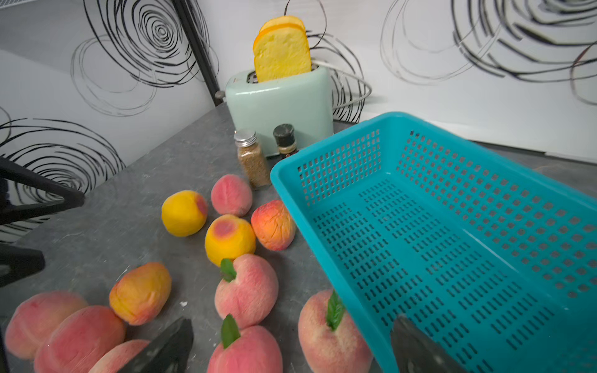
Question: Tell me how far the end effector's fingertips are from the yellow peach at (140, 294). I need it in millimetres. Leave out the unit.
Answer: 283

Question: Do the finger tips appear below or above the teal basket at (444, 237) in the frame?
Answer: below

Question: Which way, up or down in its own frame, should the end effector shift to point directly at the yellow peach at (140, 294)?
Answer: down

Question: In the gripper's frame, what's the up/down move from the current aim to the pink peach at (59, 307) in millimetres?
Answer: 175 down

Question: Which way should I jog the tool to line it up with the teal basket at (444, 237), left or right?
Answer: right

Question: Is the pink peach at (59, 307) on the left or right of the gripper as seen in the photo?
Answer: left

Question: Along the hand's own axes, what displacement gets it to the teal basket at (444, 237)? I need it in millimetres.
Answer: 227 right; 117 down; 186 forward

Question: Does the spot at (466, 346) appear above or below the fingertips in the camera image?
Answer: below

